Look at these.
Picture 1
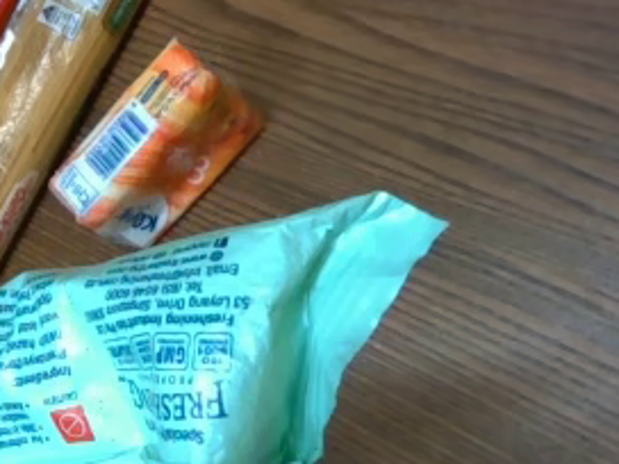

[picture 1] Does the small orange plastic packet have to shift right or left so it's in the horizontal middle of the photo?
right

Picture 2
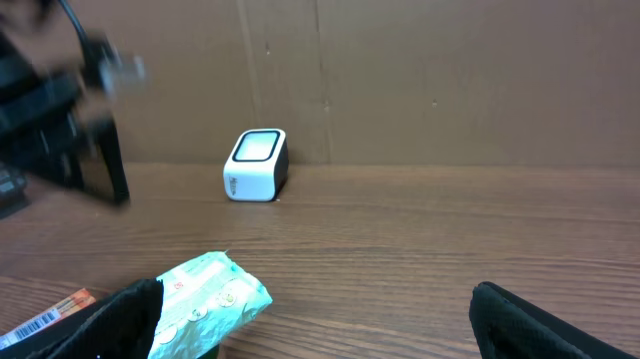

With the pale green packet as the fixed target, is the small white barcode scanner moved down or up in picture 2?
down

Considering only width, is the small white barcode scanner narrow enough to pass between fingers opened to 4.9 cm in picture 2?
no

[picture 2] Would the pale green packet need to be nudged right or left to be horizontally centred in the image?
right

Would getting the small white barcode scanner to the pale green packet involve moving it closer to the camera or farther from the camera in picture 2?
closer

